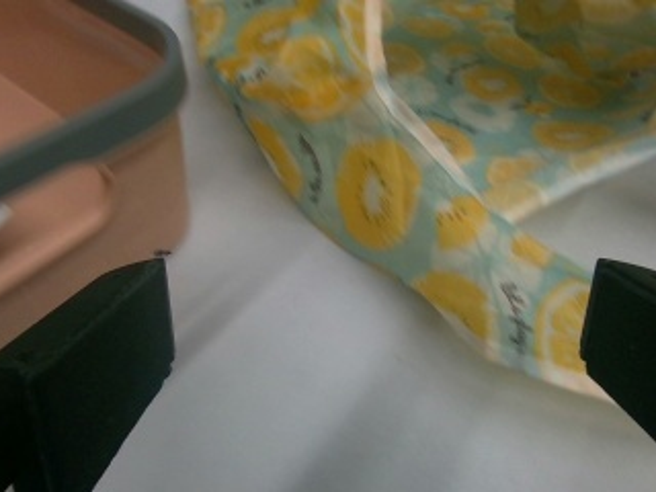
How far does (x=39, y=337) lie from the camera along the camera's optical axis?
6.2cm

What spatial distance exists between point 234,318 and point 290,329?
0.024 m

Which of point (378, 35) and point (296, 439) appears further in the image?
point (378, 35)

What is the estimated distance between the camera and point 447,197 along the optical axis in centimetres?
18.8

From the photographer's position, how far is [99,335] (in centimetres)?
6.6

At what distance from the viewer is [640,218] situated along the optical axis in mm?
253

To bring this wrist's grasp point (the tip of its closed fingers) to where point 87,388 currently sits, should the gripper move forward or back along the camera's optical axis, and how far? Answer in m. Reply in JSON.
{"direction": "back", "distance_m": 0.049}

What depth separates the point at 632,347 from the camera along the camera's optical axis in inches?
3.03

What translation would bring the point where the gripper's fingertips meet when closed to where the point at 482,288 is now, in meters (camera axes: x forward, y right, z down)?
(0.066, 0.051, 0.010)

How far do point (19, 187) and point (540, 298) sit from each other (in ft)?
0.596

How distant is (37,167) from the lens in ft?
0.405

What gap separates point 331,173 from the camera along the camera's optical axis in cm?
21.3

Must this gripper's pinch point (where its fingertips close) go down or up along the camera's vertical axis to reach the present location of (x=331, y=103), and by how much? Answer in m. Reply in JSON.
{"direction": "up", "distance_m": 0.073}

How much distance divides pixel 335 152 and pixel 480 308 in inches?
3.76

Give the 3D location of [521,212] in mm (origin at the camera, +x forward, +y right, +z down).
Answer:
(239, 105, -18)

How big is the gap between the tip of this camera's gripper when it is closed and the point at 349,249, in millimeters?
105

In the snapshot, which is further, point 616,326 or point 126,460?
point 126,460

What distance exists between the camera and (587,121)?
0.990ft

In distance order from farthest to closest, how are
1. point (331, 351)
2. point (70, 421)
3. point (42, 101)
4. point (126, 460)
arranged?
point (42, 101) → point (331, 351) → point (126, 460) → point (70, 421)

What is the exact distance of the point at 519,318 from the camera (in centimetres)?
17.7

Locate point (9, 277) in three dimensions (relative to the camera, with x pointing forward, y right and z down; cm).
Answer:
(13.8, -9.8, 1.0)

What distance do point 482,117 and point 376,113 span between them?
0.138 metres

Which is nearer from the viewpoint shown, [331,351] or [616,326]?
[616,326]

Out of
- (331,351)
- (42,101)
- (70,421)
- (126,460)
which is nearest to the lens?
(70,421)

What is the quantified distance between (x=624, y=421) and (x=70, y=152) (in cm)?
22.5

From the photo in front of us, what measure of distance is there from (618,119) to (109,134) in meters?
0.311

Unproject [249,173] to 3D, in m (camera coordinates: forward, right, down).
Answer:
(0.247, -0.044, -0.040)
